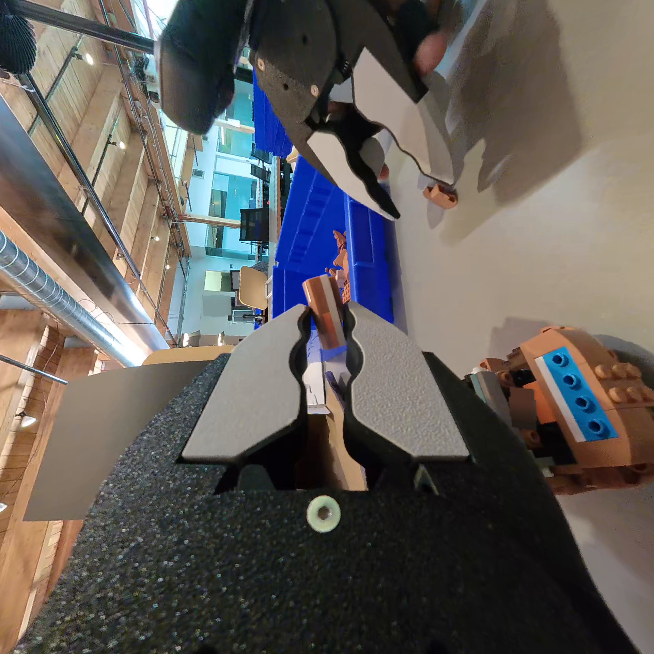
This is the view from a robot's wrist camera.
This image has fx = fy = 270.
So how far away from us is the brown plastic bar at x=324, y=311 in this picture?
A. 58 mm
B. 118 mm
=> B
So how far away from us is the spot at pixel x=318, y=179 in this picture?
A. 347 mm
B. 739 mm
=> A
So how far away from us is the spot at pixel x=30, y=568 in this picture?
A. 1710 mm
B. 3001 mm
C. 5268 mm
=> B
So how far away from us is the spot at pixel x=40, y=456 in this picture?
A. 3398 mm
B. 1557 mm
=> A
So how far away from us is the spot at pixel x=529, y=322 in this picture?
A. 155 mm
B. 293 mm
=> A
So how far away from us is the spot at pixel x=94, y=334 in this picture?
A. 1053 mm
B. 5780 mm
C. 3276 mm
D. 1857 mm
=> C
